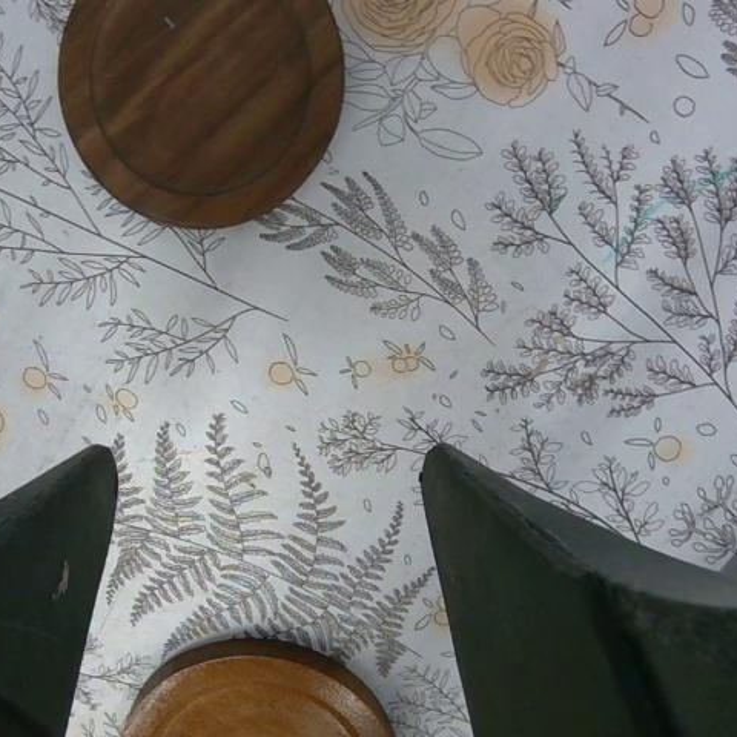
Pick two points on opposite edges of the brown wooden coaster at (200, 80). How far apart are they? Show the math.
True size ~ 8.7 cm
Edge pixels: (65, 114), (338, 114)
Apparent size = 338 - 65 = 273 px
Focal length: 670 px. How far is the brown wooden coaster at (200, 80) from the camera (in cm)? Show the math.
Depth = focal length * true size / apparent size = 670 * 8.7 / 273 = 21.4 cm
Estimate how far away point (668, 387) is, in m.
0.222
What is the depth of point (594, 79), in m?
0.203
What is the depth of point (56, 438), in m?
0.243
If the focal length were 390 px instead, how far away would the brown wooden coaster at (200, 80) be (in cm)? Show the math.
Depth = focal length * true size / apparent size = 390 * 8.7 / 273 = 12.4 cm
